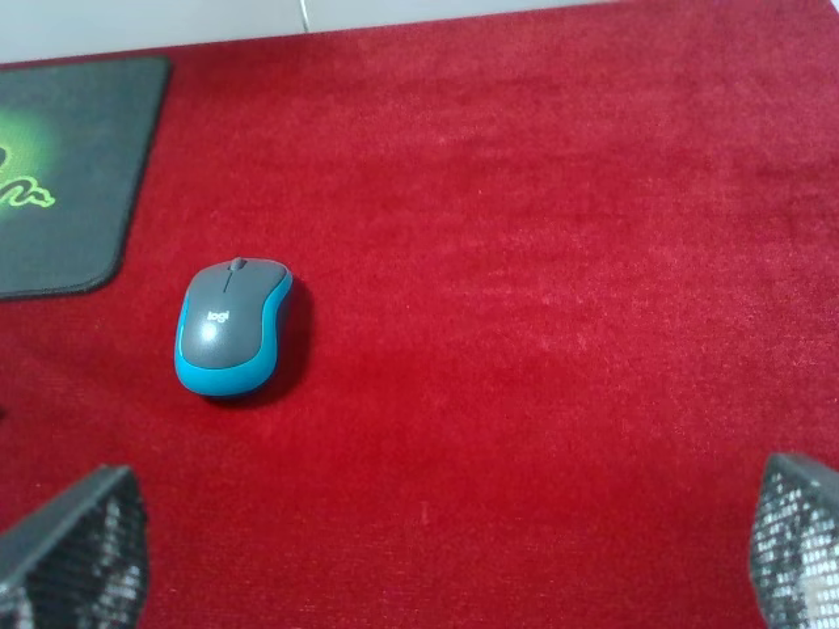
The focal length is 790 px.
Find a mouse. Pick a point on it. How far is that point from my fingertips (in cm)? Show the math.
Where the fingertips would meet: at (447, 522), depth ≈ 12.0 cm
Mouse: at (234, 308), depth ≈ 42.2 cm
Forward = object depth − fingertip depth = 42.2 − 12.0 = 30.2 cm
Right of the fingertips ≈ -10.2 cm
Down from the fingertips ≈ -3.6 cm
Straight-line distance = √(forward² + right² + down²) = √(30.2² + (-10.2)² + (-3.6)²) = 32.1 cm
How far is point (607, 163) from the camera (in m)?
0.51
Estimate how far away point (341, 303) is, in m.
0.47
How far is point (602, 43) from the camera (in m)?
0.59
